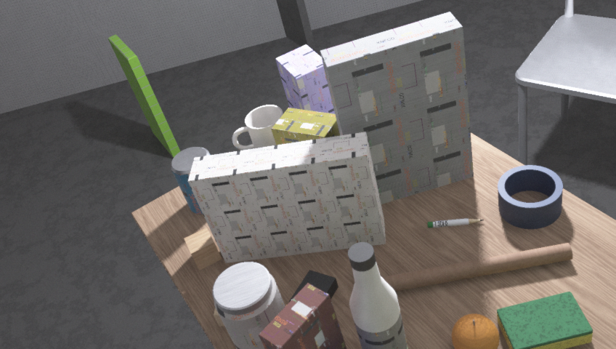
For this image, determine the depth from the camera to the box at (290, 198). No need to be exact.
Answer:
From the lens, the box at (290, 198) is about 98 cm away.
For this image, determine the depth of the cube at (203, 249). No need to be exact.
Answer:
From the lens, the cube at (203, 249) is about 107 cm away.
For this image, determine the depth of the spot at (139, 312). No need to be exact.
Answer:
From the lens, the spot at (139, 312) is about 226 cm away.
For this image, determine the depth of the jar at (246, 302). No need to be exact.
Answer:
From the lens, the jar at (246, 302) is about 84 cm away.
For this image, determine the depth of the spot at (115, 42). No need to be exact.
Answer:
From the lens, the spot at (115, 42) is about 270 cm away.
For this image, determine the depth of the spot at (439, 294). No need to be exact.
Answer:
From the lens, the spot at (439, 294) is about 95 cm away.
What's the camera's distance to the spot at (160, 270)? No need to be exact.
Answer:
The camera is separated from the spot at (160, 270) by 239 cm.
